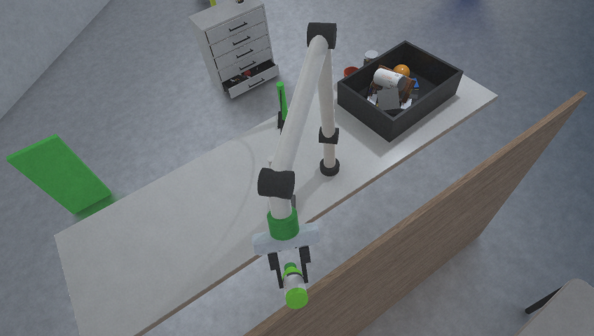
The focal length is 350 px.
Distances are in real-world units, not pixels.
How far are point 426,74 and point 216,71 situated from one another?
181.5cm

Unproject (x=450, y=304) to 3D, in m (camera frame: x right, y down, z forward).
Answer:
(0.812, 0.724, 1.839)

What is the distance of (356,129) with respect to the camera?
1408mm

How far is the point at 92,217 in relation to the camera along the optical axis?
1.271 meters

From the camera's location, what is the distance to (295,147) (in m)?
0.684

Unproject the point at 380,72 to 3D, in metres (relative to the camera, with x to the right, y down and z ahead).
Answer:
(0.337, -0.384, 1.399)

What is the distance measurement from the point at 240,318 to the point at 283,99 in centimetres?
123.8

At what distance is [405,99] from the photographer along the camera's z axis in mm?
1409

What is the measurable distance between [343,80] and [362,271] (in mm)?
777

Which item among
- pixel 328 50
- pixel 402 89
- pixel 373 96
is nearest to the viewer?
pixel 328 50

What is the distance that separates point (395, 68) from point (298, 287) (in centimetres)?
110.0

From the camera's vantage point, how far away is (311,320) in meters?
1.026

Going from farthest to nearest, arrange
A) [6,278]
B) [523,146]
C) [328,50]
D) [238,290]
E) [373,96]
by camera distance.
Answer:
[6,278]
[238,290]
[373,96]
[523,146]
[328,50]

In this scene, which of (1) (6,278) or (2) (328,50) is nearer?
(2) (328,50)

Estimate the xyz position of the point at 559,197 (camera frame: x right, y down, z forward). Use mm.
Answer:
(1621, 180, 2151)

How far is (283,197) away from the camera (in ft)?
2.148

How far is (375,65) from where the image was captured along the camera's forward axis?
1.486 m

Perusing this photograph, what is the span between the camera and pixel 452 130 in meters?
2.540

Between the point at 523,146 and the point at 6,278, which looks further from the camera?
the point at 6,278

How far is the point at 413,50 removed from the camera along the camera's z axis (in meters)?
1.512

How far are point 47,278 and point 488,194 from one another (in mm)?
2475

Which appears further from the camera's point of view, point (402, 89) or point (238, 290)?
point (238, 290)

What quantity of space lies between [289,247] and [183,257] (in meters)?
0.565
